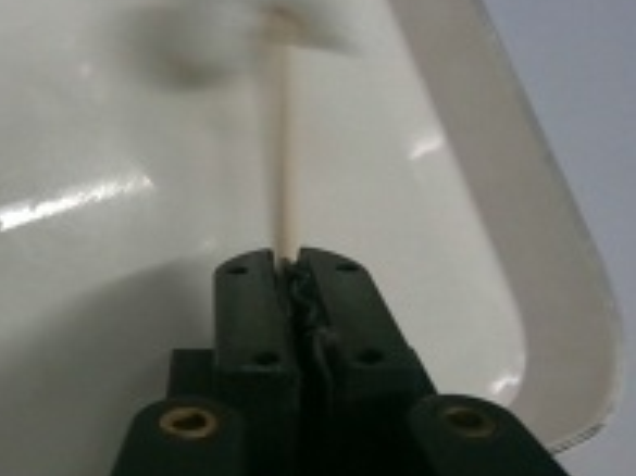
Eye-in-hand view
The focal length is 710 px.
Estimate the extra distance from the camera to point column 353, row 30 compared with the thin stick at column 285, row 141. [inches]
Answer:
Taking the thin stick at column 285, row 141 as the reference, point column 353, row 30 is farther away by 1.1 in.
